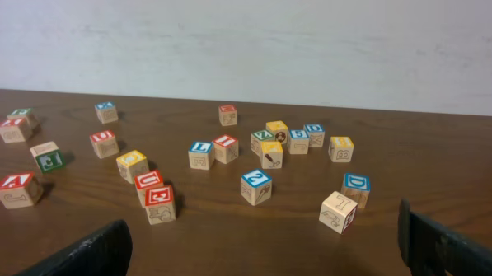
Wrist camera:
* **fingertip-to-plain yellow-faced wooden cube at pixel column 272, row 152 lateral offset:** 0.014 m to the right.
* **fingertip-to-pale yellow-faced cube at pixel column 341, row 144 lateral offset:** 0.123 m to the right.
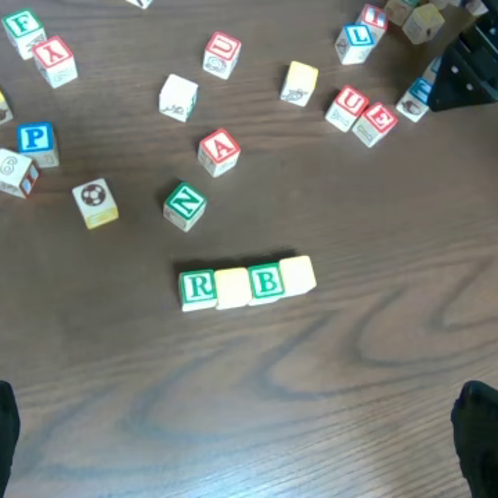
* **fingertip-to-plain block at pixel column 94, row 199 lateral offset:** 0.122 m to the left.
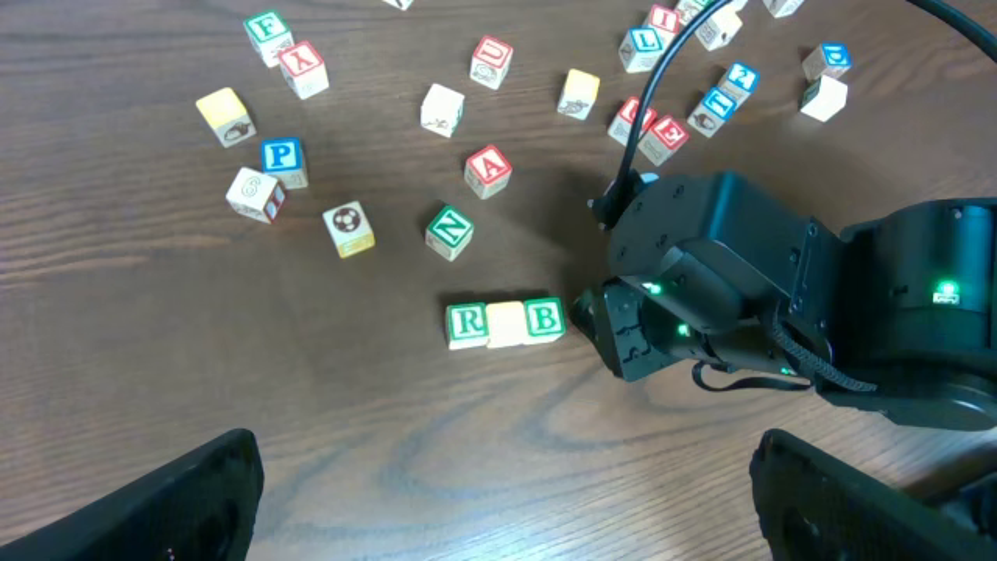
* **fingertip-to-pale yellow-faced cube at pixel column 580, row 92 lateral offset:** 0.072 m to the right.
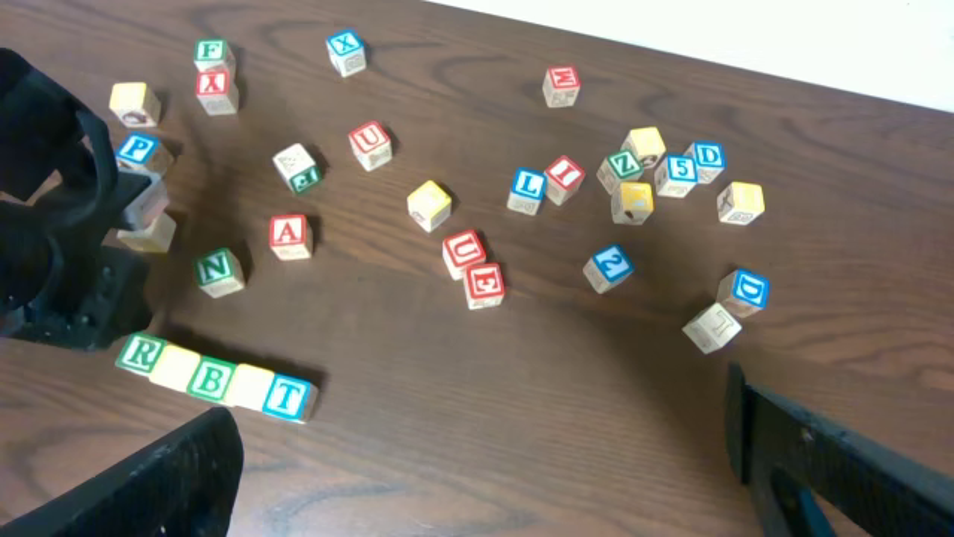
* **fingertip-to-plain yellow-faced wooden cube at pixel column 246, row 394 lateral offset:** 0.175 m to the left.
